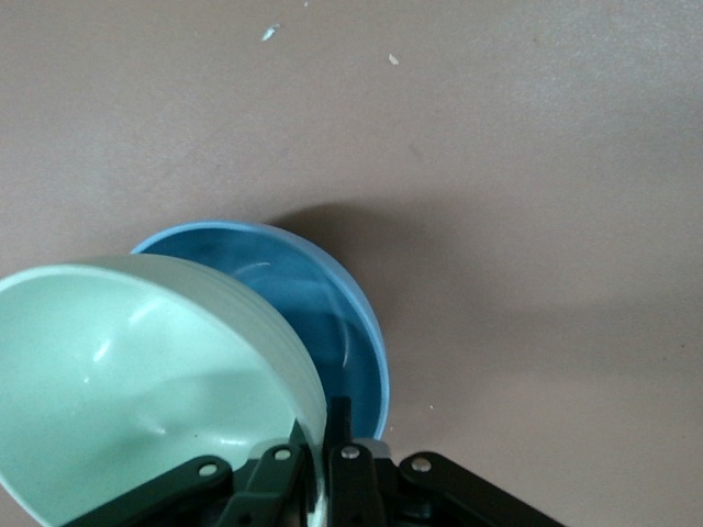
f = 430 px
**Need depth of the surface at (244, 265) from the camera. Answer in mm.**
212

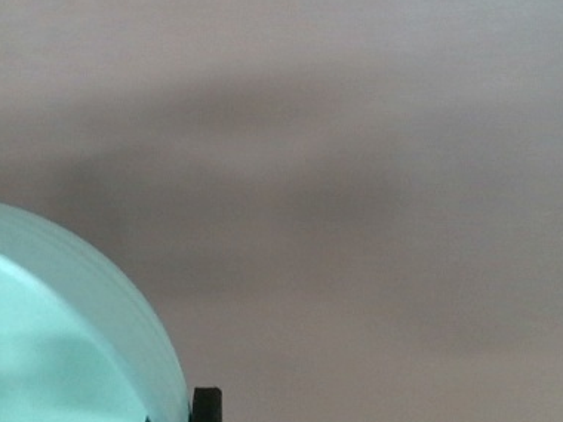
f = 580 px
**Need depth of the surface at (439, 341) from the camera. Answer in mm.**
334

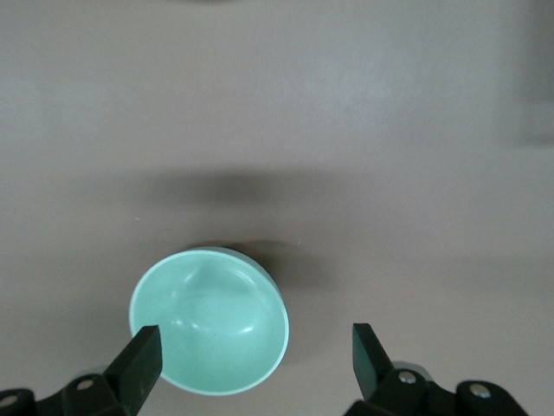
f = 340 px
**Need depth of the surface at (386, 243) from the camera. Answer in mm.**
305

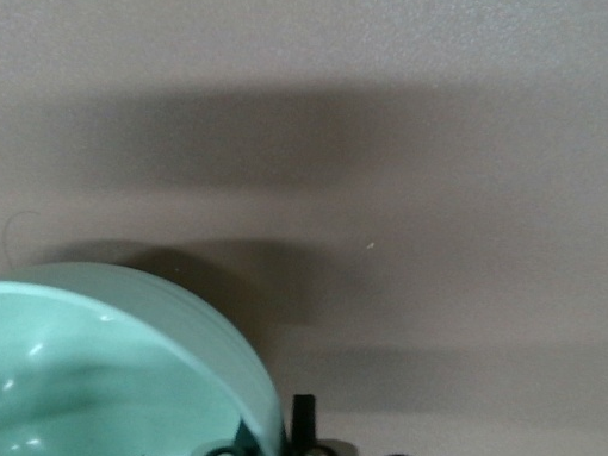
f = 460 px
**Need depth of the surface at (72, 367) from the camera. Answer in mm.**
174

